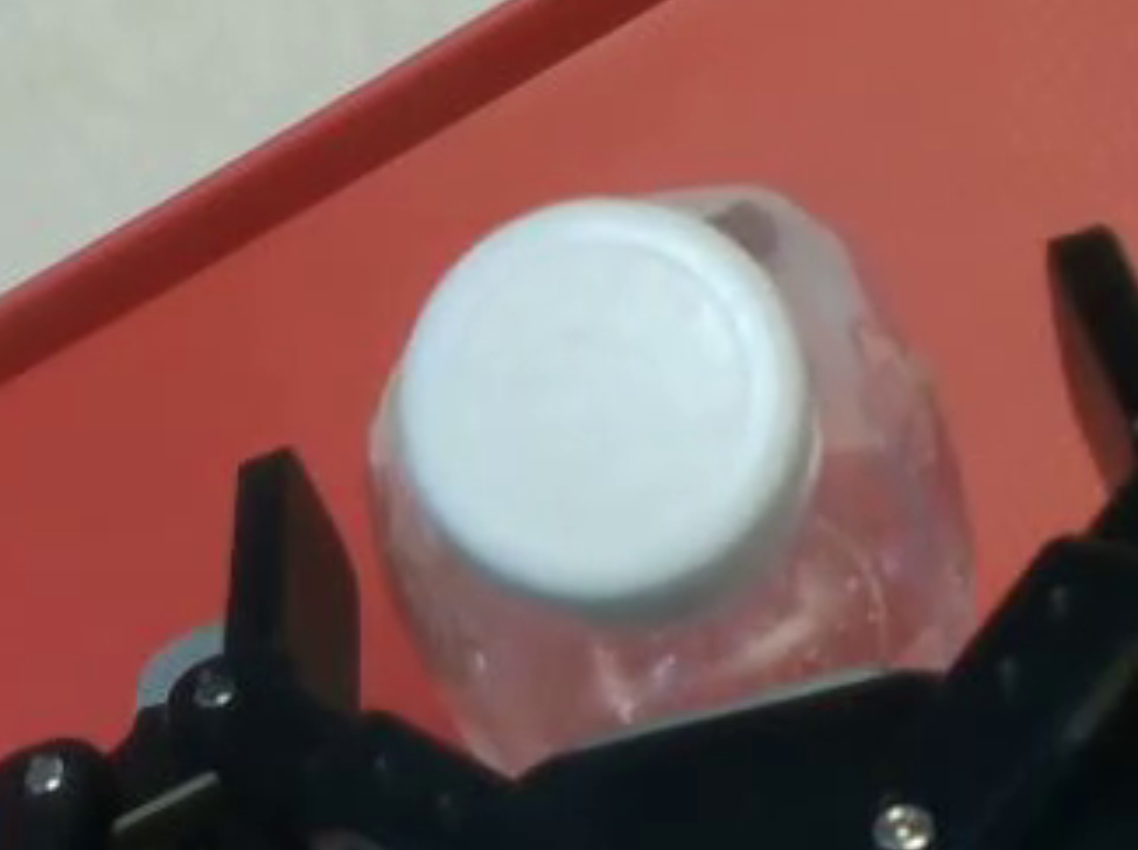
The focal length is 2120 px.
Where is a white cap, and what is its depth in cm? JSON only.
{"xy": [600, 418], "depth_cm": 16.5}
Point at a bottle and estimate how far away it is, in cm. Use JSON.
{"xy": [670, 480], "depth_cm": 16.4}
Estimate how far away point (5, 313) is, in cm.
40.5
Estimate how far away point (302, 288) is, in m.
0.405
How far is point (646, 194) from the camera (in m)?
0.392
